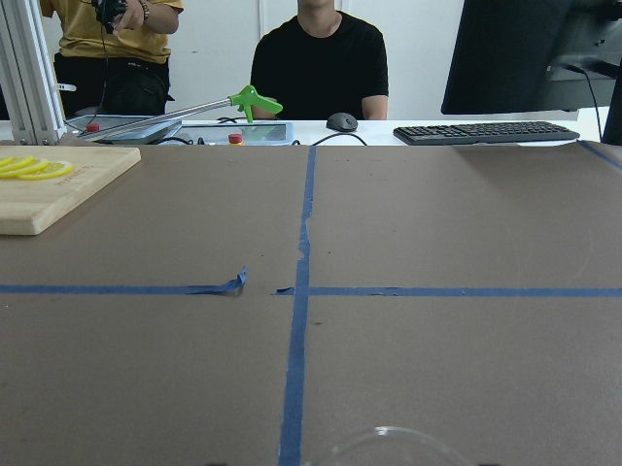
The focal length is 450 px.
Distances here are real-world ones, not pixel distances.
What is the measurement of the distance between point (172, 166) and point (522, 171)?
448 mm

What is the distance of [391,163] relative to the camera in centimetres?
59.8

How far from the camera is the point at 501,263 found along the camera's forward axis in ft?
1.171

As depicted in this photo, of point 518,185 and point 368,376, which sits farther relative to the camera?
point 518,185

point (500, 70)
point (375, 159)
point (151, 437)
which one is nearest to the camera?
point (151, 437)

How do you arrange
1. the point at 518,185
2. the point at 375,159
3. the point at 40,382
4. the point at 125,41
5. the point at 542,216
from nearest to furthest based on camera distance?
the point at 40,382 → the point at 542,216 → the point at 518,185 → the point at 375,159 → the point at 125,41

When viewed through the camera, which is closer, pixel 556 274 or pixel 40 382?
pixel 40 382

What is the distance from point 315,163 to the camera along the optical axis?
1.958 feet

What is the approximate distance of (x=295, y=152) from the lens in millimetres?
644

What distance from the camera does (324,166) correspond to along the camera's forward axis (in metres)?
0.588

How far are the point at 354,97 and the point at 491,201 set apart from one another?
3.702 feet

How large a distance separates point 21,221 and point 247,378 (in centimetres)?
28.0

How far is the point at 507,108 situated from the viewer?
746 millimetres

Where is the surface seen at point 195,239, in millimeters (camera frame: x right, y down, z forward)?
(-102, 7, 395)

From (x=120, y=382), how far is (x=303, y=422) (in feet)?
0.332

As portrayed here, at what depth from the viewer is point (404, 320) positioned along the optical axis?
0.946 feet

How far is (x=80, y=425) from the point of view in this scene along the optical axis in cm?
21.3

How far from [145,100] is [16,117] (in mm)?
863

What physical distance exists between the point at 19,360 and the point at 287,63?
1.407 metres

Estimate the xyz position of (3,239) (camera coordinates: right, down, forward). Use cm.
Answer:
(-27.0, 0.7, 39.2)

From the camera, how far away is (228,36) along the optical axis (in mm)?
2367

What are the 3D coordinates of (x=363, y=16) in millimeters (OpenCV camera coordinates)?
(270, -1120, 2342)

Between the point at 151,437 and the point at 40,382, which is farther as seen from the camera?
the point at 40,382
